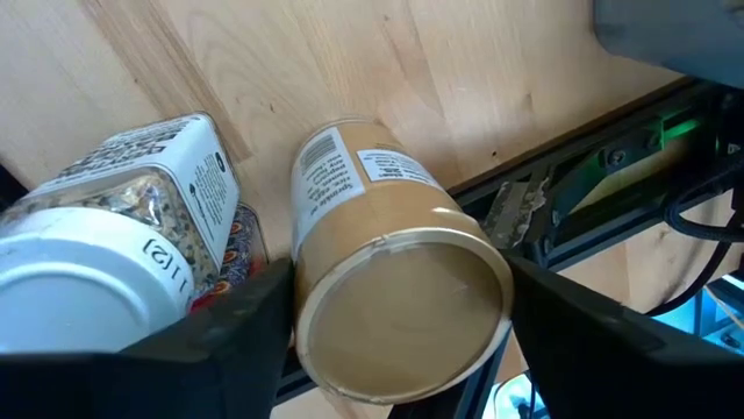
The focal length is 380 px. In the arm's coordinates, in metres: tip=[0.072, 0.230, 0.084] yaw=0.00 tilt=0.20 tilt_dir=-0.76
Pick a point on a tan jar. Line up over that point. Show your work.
Tan jar: pixel (372, 221)
Where the gripper would land: (407, 276)
Gap right in the image ≈ -0.011 m
Gap up in the image ≈ 0.024 m
Image right, in the arm's axes = (cos(yaw), sin(yaw)) = (cos(0.00), sin(0.00)) = (1.000, 0.000)
Image up, in the arm's axes = (-sin(yaw), cos(yaw)) = (0.000, 1.000)
Move = gap right × image right + gap up × image up = -0.011 × (1.000, 0.000) + 0.024 × (0.000, 1.000) = (-0.011, 0.024) m
New position = tip + move = (0.072, 0.230) + (-0.011, 0.024) = (0.061, 0.254) m
Length of the move = √((-0.011)² + 0.024²) = 0.026 m
Already lined up (within 0.02 m)? 0.026 ≥ 0.02, so no
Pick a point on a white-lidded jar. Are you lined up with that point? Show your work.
White-lidded jar: pixel (116, 256)
Where the gripper would land: (407, 276)
Gap right in the image ≈ -0.066 m
Gap up in the image ≈ 0.023 m
Image right, in the arm's axes = (cos(yaw), sin(yaw)) = (cos(0.00), sin(0.00)) = (1.000, 0.000)
Image up, in the arm's axes = (-sin(yaw), cos(yaw)) = (0.000, 1.000)
Move = gap right × image right + gap up × image up = -0.066 × (1.000, 0.000) + 0.023 × (0.000, 1.000) = (-0.066, 0.023) m
New position = tip + move = (0.072, 0.230) + (-0.066, 0.023) = (0.006, 0.253) m
Length of the move = √((-0.066)² + 0.023²) = 0.070 m
Lined up (within 0.02 m)? 0.070 ≥ 0.02, so no
